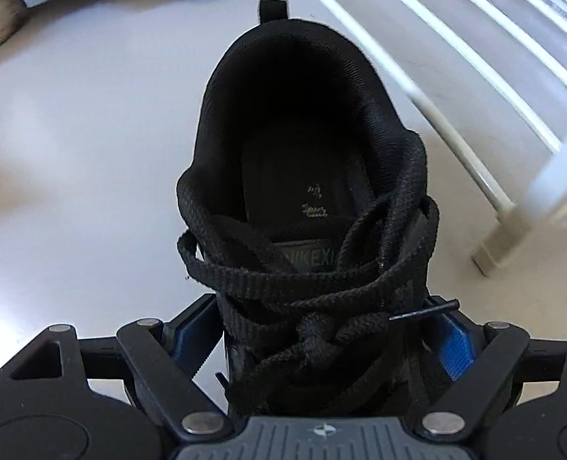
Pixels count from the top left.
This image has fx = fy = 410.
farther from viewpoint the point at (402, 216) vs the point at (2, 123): The point at (2, 123).
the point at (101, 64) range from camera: 34 cm.
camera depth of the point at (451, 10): 33 cm.
